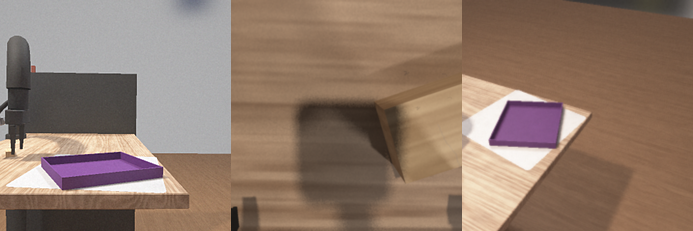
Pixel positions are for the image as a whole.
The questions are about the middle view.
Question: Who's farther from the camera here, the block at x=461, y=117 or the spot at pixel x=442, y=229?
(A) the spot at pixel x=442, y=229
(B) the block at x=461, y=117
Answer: A

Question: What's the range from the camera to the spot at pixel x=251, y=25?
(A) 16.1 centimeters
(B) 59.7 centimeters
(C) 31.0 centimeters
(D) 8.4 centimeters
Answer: D

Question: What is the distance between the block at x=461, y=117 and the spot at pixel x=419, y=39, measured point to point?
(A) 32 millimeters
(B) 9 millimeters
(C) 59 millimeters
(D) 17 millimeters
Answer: A

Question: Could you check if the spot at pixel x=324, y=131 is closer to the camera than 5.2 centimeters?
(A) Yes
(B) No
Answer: B

